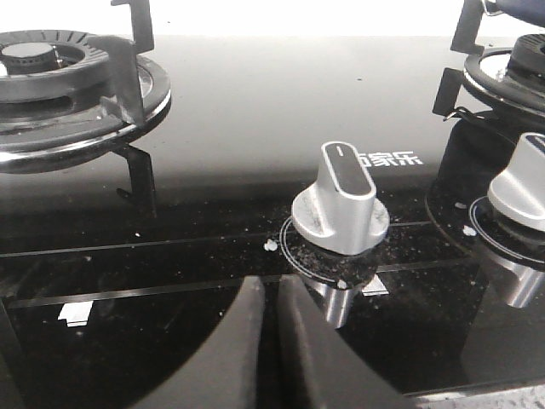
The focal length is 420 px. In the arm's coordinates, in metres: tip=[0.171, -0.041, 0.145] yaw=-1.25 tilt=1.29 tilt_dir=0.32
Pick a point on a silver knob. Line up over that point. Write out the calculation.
Silver knob: pixel (341, 209)
Going straight down, the gripper lands at: (266, 390)
Gap right in the picture ≈ 0.028 m
Gap up in the picture ≈ 0.056 m
Picture right, in the arm's axes = (cos(yaw), sin(yaw)) = (cos(-1.25), sin(-1.25)) = (0.315, -0.949)
Picture up, in the arm's axes = (-sin(yaw), cos(yaw)) = (0.949, 0.315)
Move = gap right * picture right + gap up * picture up = 0.028 * (0.315, -0.949) + 0.056 * (0.949, 0.315) = (0.062, -0.009) m
Target = tip + move = (0.171, -0.041) + (0.062, -0.009) = (0.233, -0.050) m
Distance to move = sqrt(0.062^2 + (-0.009)^2) = 0.063 m
Lined up before moving (within 0.02 m)? 0.063 >= 0.02, so no
